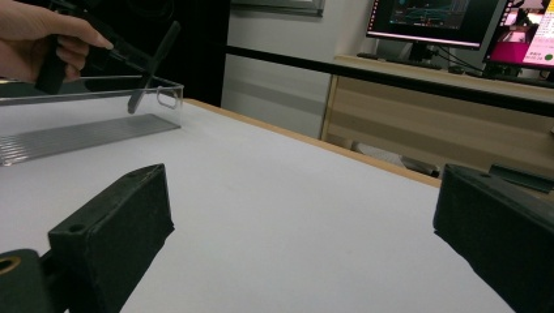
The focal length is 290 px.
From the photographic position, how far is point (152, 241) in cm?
8.1

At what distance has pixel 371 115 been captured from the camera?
1.470 metres

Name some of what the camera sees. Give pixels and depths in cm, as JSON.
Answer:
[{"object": "case", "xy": [86, 132], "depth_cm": 37.3}]

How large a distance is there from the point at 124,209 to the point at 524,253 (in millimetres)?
93

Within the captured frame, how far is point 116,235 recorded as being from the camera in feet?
0.212

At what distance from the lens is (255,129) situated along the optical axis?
0.547m

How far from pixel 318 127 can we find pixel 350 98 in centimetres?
23.8

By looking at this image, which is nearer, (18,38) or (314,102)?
(18,38)

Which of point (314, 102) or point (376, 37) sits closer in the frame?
point (314, 102)

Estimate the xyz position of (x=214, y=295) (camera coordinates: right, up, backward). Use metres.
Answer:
(-0.043, -0.097, -0.196)

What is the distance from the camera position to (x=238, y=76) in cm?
184.4

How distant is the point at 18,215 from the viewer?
0.242 metres

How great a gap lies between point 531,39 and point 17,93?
73.13 inches

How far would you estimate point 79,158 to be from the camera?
35.0 centimetres

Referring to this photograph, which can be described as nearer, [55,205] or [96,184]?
[55,205]

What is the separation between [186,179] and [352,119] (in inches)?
51.98

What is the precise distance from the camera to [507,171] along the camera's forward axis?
1.207 meters

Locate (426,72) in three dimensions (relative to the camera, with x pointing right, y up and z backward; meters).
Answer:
(0.668, 0.374, -1.258)
